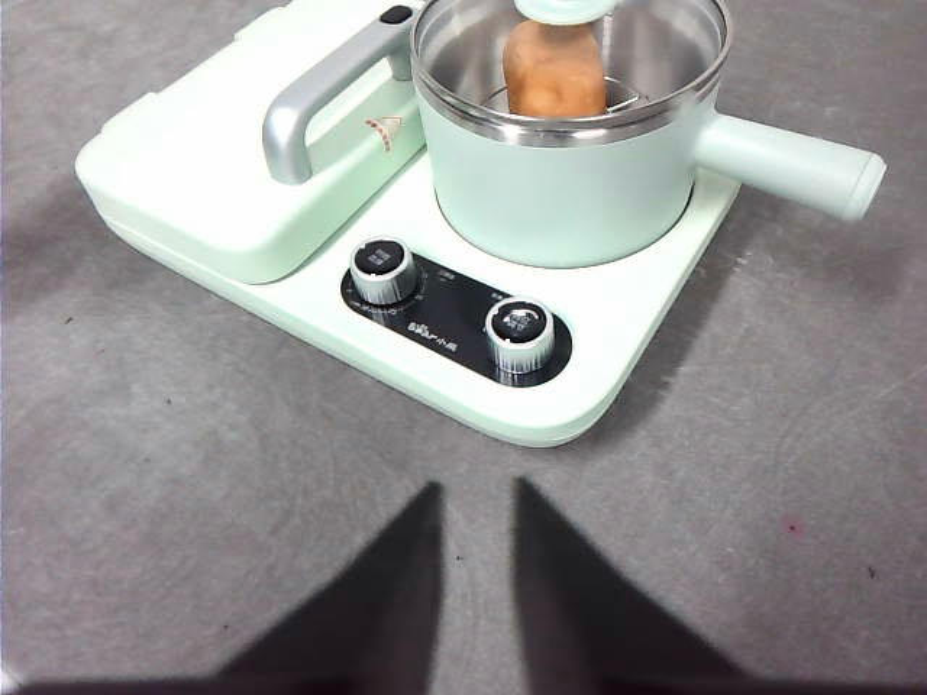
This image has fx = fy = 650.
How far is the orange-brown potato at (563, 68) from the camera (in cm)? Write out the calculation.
Actual span ≈ 5.1 cm
Edges: (504, 68), (601, 68)
Apparent span = 601 − 504 = 97 px
Distance from the camera = focal length × actual span / apparent span = 650 × 5.1 / 97 = 34.2 cm
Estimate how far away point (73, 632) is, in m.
0.32
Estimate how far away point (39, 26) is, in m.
0.68
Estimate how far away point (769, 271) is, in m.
0.41
